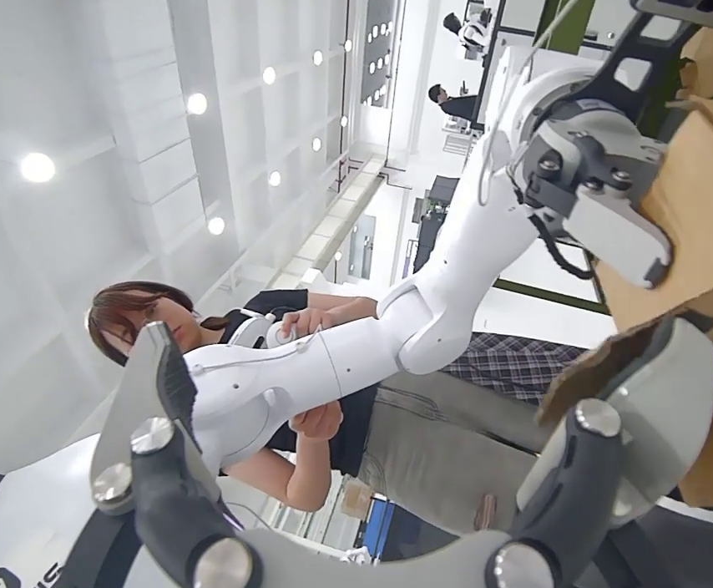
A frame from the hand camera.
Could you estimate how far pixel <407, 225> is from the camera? About 6.10 meters
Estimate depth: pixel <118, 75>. About 3.63 meters
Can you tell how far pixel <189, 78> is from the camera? About 4.36 meters
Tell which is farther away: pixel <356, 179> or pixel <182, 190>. Pixel <356, 179>
